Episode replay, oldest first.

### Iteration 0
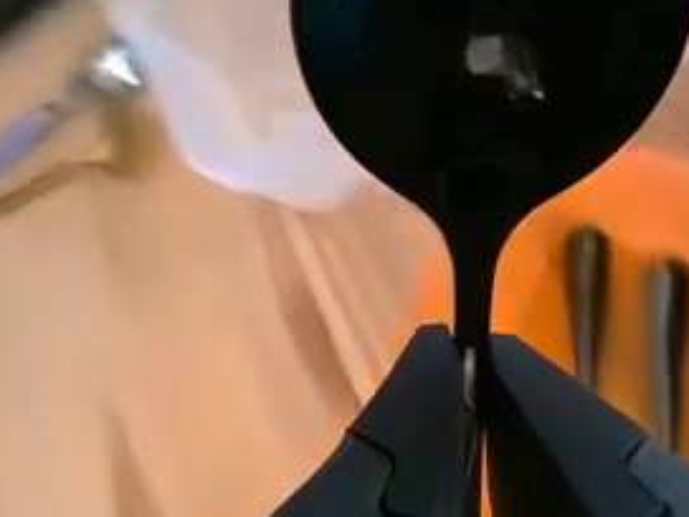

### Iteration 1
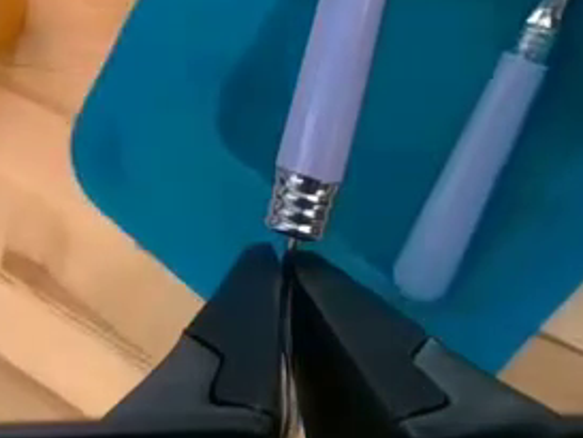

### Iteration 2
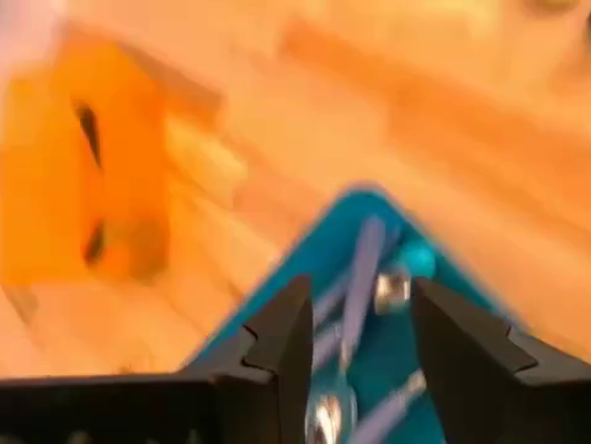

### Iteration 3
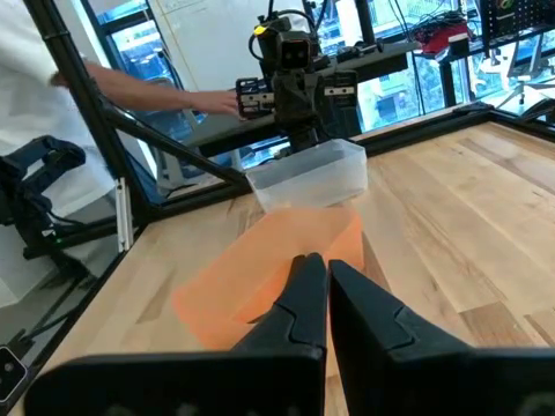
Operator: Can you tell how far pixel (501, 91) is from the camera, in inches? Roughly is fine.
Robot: The camera is 127 inches from pixel (501, 91).
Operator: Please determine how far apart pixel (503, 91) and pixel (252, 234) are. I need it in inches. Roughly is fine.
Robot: I get 143 inches.
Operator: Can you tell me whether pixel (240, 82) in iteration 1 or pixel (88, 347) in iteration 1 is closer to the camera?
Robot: Pixel (240, 82) in iteration 1 is nearer.
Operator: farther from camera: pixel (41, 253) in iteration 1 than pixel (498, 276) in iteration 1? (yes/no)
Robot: yes
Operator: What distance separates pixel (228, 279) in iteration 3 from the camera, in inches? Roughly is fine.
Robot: That's 16 inches.
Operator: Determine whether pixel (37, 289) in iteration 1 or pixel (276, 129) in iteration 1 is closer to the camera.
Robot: That would be pixel (276, 129) in iteration 1.
